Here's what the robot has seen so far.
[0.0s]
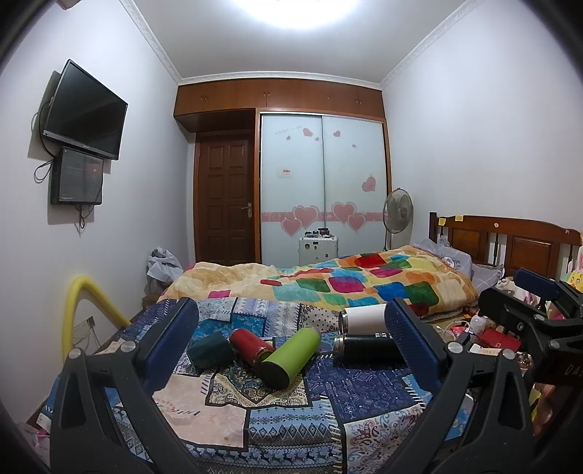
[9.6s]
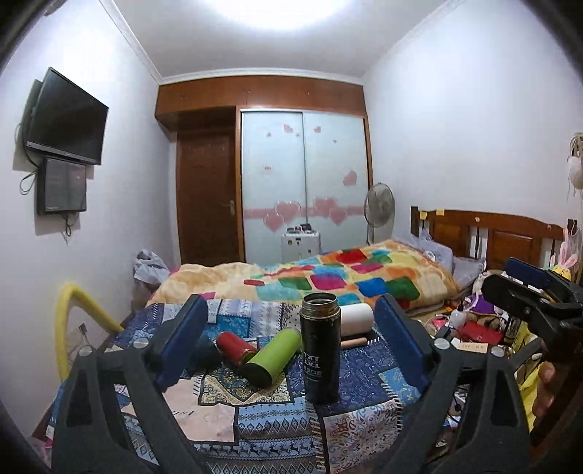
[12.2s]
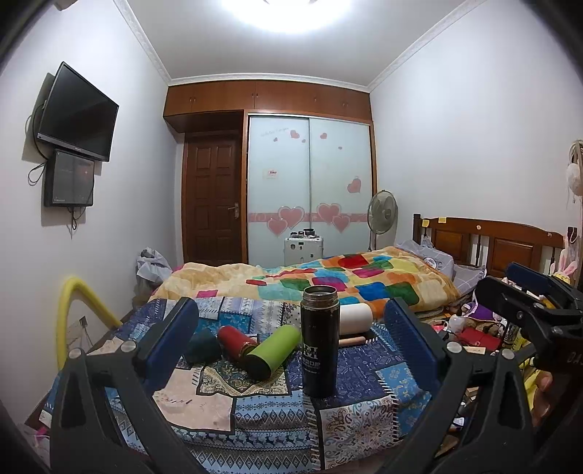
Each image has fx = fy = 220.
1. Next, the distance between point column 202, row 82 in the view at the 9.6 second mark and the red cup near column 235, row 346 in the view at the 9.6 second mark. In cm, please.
276.6 cm.
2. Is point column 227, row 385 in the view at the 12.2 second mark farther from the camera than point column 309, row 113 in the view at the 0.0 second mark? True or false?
False.
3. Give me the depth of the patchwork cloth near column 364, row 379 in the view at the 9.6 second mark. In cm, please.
37.0 cm.
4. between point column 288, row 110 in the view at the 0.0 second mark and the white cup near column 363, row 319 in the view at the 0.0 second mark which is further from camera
Point column 288, row 110 in the view at the 0.0 second mark.
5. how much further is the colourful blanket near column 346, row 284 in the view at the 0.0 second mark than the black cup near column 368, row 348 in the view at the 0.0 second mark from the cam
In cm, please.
62.0 cm.
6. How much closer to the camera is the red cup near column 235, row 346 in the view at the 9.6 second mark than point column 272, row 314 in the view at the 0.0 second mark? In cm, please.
28.6 cm.
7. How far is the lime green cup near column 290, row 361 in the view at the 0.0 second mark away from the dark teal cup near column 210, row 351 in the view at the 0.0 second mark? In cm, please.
16.3 cm.
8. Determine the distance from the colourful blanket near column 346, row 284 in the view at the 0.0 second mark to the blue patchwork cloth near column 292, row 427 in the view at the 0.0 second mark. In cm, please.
82.3 cm.
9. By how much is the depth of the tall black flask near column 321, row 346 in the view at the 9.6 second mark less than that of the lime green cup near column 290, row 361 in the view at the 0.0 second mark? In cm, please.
5.4 cm.
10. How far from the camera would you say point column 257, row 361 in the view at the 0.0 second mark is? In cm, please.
37.9 cm.
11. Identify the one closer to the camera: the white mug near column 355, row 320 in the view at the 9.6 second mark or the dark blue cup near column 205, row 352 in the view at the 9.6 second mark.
The dark blue cup.
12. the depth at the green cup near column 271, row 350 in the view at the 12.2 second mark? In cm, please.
41.0 cm.
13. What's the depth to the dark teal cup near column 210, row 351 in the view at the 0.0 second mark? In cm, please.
38.6 cm.
